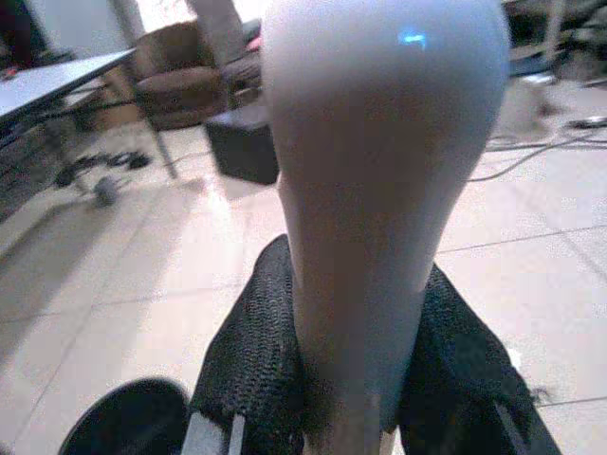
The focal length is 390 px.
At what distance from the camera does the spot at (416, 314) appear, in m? That's 0.057 metres.
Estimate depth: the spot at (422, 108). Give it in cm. That's 4.8 centimetres.
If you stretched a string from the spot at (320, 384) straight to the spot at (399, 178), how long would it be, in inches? Somewhere around 1.4 inches.
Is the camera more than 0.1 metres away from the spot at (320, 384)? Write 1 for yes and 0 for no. 0
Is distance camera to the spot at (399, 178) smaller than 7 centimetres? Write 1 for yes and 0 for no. 1
